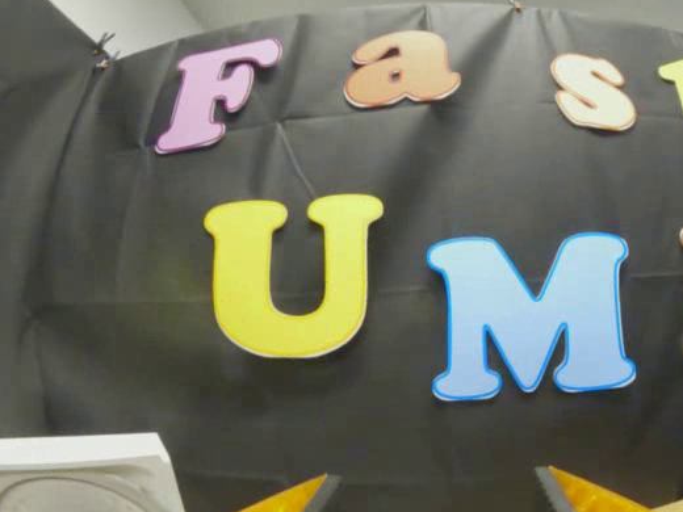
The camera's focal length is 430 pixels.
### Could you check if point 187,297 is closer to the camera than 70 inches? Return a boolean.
true

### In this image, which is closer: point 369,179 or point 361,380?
point 361,380

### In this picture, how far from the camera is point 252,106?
36.6 inches

